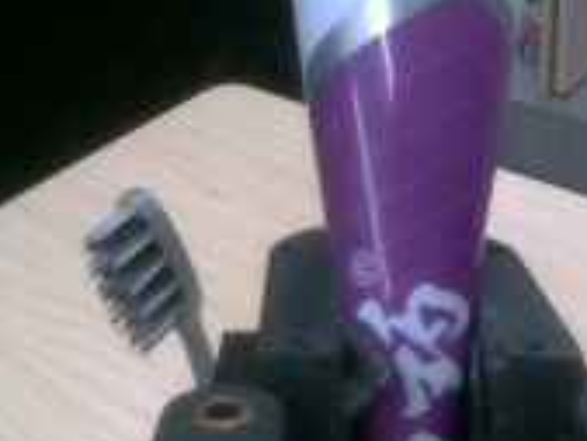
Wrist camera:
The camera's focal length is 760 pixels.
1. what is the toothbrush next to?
the toothbrush is next to the purple tube with white writing.
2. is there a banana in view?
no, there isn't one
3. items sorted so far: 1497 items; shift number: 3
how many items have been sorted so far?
1497 items have been sorted so far.
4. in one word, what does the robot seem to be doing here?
grasping
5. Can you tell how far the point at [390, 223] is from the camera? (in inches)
3.0 inches.
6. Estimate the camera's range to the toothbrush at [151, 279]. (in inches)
5.8 inches.
